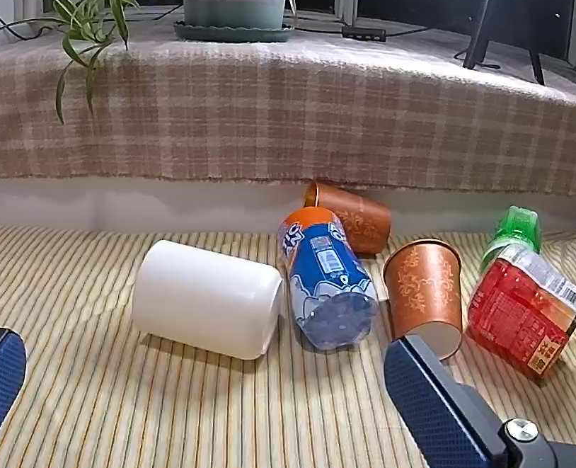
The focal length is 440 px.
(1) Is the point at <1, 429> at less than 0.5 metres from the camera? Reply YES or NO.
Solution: YES
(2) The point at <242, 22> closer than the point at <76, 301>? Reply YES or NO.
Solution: NO
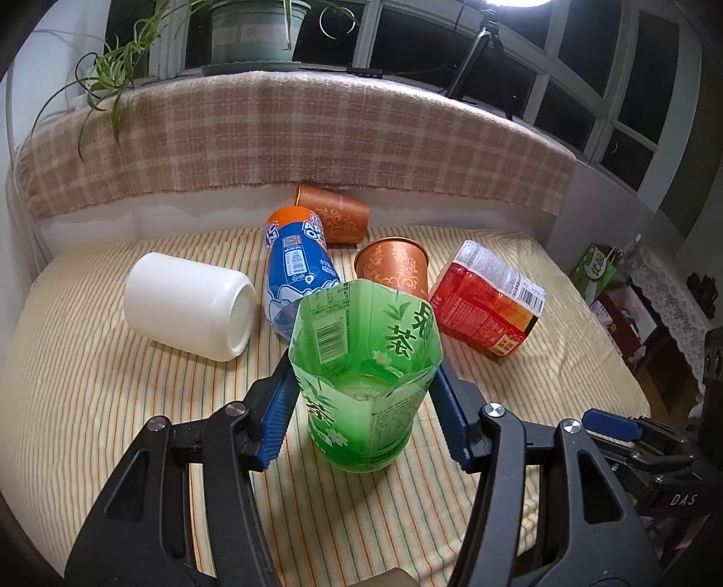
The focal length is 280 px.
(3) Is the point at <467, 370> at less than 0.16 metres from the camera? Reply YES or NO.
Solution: NO
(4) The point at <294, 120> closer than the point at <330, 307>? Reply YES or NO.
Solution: NO
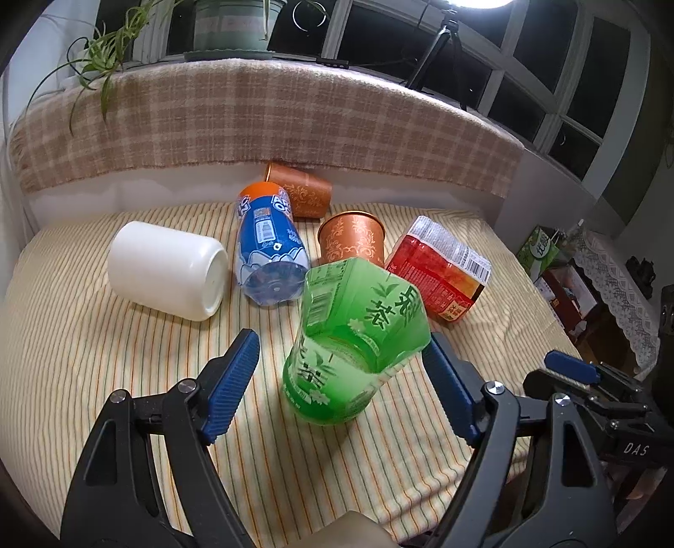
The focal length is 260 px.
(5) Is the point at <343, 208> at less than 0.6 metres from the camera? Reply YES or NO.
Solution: YES
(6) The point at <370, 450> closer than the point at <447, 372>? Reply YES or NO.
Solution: NO
